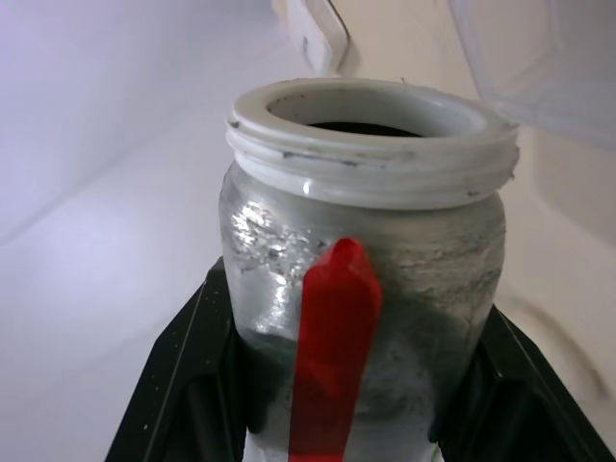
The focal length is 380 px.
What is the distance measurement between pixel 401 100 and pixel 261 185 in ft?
0.100

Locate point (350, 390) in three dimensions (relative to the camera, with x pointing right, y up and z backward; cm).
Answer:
(0.6, -2.4, -5.7)

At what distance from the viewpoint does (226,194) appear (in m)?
0.062

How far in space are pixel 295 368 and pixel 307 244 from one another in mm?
19

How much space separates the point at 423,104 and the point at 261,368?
5.2 centimetres

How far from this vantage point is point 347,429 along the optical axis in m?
0.061

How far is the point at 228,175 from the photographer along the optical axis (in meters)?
0.063

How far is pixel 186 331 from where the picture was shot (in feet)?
0.208

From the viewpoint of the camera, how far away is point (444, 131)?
0.065m

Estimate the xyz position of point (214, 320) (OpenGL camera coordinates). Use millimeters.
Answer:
(-16, -15, -64)

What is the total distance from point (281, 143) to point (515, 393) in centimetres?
5.3

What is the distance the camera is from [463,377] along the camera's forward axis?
0.211 ft

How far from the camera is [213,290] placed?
71mm

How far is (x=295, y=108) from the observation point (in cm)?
6.7

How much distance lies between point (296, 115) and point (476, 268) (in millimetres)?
39

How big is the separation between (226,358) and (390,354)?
0.025m

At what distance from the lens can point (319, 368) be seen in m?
0.056

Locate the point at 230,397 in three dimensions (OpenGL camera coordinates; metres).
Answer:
(-0.013, -0.027, -0.062)
